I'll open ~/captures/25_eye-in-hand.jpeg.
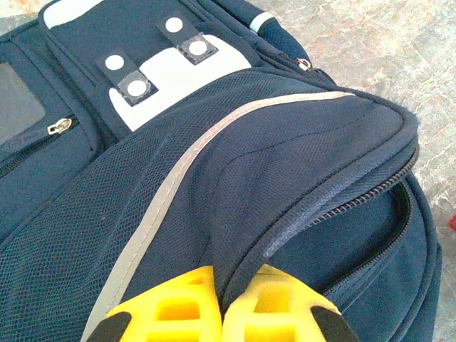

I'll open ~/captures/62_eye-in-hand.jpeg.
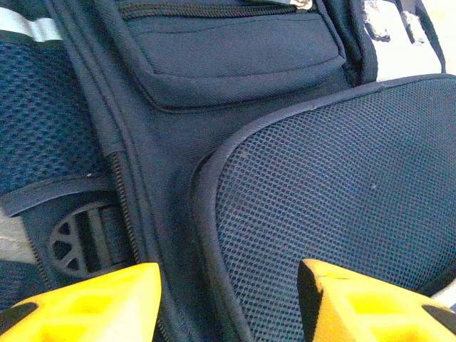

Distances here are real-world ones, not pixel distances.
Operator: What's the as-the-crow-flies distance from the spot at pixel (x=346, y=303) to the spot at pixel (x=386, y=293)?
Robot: Roughly 0.011 m.
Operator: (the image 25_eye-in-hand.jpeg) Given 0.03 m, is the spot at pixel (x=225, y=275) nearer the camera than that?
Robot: No
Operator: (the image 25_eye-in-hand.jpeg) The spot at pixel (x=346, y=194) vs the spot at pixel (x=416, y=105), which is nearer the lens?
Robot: Going with the spot at pixel (x=346, y=194).
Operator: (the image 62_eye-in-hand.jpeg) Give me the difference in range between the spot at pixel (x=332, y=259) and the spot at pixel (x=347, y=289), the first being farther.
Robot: Approximately 0.074 m.
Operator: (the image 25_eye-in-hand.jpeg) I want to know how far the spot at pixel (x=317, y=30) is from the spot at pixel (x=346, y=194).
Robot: Best guess: 0.354 m.
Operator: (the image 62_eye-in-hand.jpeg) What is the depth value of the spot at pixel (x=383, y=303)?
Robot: Depth: 0.067 m.
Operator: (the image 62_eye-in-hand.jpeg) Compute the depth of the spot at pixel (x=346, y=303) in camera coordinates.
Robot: 0.064 m or so.
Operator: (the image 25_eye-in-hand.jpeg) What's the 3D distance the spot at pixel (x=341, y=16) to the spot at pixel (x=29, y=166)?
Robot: I get 0.402 m.
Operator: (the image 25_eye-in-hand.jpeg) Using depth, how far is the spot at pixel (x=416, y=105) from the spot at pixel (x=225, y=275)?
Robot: Looks like 0.356 m.
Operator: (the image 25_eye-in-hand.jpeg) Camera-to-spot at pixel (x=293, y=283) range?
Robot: I'd estimate 0.073 m.
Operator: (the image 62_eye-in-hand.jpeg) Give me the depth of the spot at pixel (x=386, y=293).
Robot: About 0.067 m.
